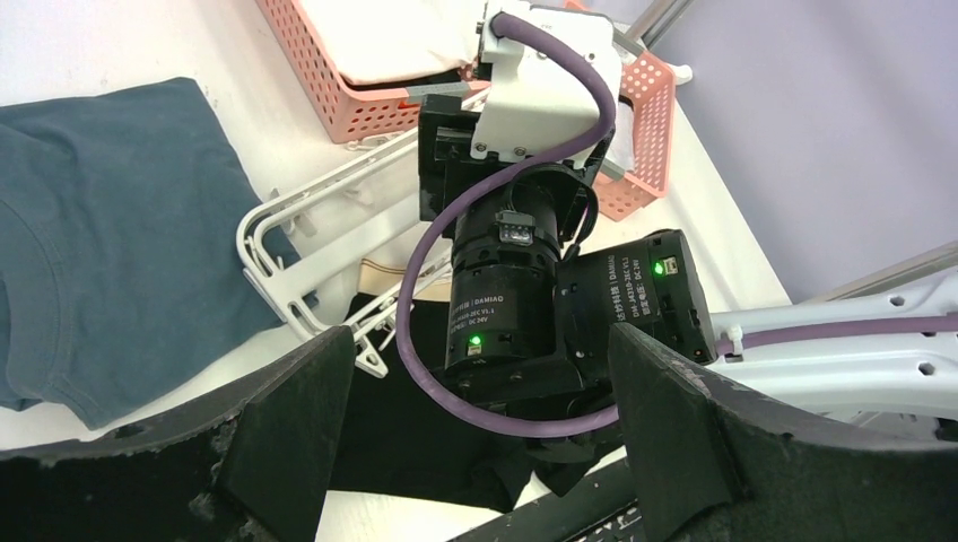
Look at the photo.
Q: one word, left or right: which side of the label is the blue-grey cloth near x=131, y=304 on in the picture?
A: Left
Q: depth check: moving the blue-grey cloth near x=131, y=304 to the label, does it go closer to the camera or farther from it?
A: Closer
